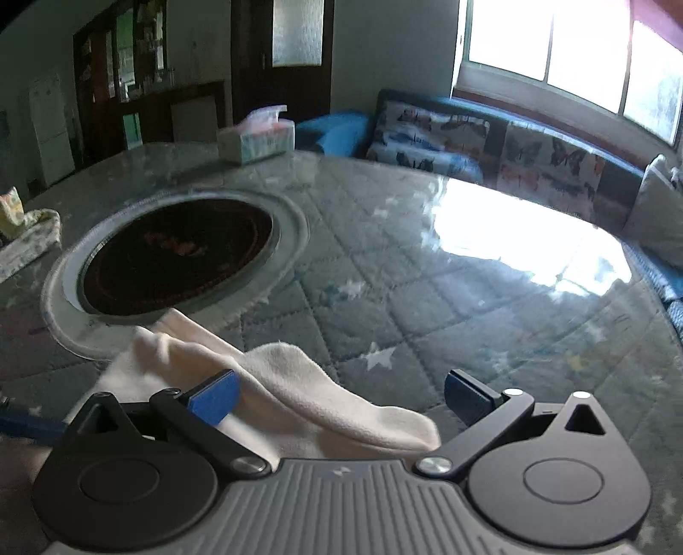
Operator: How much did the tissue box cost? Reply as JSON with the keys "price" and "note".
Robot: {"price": null, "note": "The photo doesn't show what the tissue box cost, so I can't tell."}
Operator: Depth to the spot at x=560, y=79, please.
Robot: 157.7 centimetres
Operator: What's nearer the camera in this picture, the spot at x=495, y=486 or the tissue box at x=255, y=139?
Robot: the spot at x=495, y=486
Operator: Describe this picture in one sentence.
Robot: A gripper with two dark fingers is over a table with a shiny quilted, star-patterned cover, where a pale cloth lies near a round dark panel and a tissue box, with a blue sofa and a bright window behind.
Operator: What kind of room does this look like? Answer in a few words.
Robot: A living room
